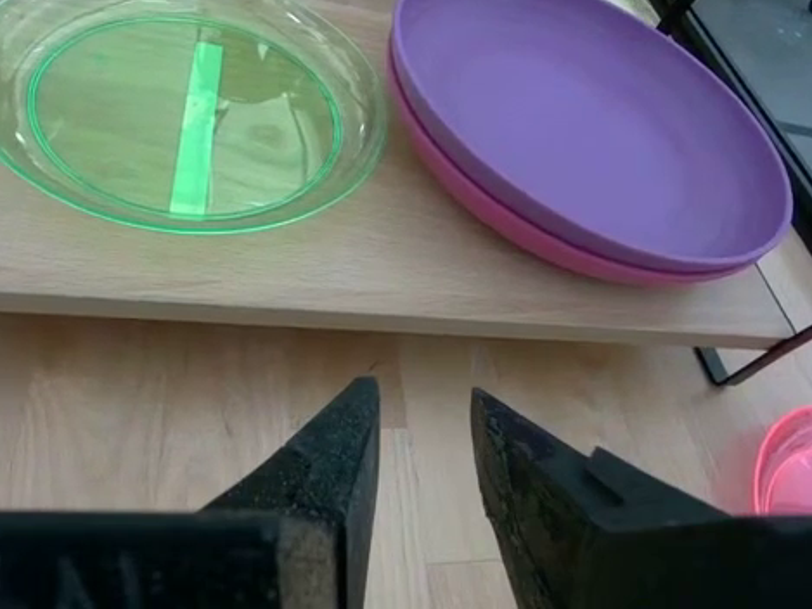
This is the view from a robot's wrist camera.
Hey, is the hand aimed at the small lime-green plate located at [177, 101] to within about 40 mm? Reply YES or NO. NO
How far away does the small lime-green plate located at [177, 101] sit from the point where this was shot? Approximately 227 mm
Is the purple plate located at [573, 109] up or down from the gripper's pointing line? Up
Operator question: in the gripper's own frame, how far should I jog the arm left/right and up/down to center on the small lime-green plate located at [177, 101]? Left: 86 mm, then up: 51 mm
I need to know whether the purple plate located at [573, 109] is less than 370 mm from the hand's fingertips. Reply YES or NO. YES
